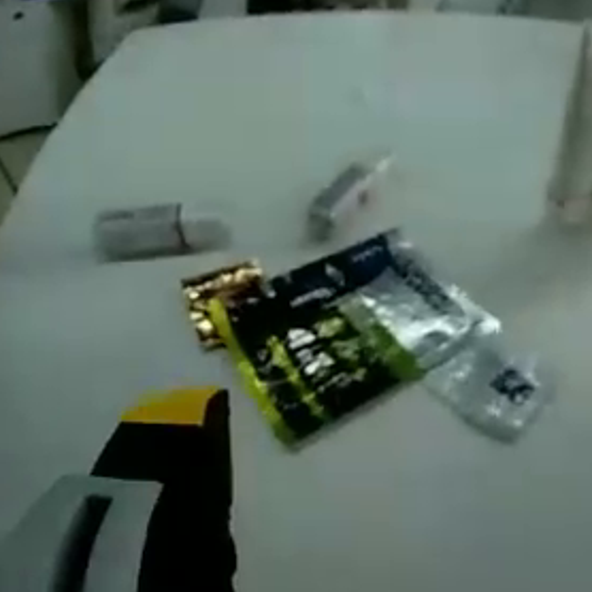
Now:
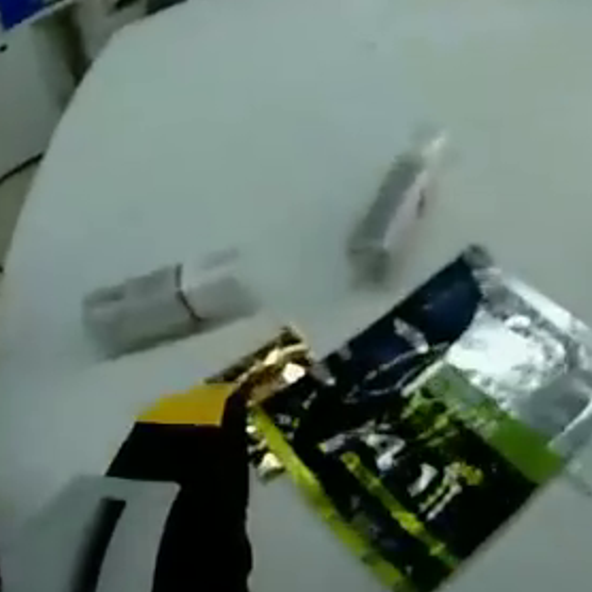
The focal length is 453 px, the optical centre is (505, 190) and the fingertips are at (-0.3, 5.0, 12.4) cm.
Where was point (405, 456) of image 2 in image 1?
[312, 350]
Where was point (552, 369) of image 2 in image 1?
[430, 314]
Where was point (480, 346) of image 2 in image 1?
[383, 290]
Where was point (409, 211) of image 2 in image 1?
[353, 201]
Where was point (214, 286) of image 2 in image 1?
[204, 223]
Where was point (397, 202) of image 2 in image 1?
[344, 192]
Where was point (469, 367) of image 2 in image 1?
[372, 302]
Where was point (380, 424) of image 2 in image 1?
[299, 327]
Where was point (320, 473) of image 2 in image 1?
[249, 351]
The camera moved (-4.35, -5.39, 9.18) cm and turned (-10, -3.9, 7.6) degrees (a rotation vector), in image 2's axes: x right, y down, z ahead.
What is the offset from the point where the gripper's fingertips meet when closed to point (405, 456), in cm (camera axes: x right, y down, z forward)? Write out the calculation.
Match in image 1: (312, 350)
Lens distortion: too large to triangulate
Depth by eye ≈ 17.2 cm
Right of the camera ≈ -4.4 cm
Down from the camera ≈ 11.8 cm
Offset = (right, down, depth) - fingertips = (-4.4, 11.8, 17.2) - (-0.3, 5.0, 12.4) = (-4.1, 6.8, 4.8) cm
Is that point where the fingertips would close? no
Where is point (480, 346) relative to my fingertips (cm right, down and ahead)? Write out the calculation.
Match in image 1: (383, 290)
Lens distortion: small
With the camera's turn undone = (383, 290) rotated by (10, 3.9, -7.6) degrees = (427, 221)
Disparity in y = 221 - 346 = -125 px
Pixels from centre = 221 - 190 = 31 px
Depth = (focal length · move down - pixels from centre · move ahead) / disparity = (453 · (-5.39) - 31 · 9.18) / (-125) = (-2441.67 - 284.58) / (-125) = -2726.25 / (-125) = 21.8 cm
Right of the camera ≈ -1.3 cm
Down from the camera ≈ 7.8 cm
Offset = (right, down, depth) - fingertips = (-1.3, 7.8, 21.8) - (-0.3, 5.0, 12.4) = (-1.0, 2.8, 9.4) cm
Is that point where the fingertips would close? no
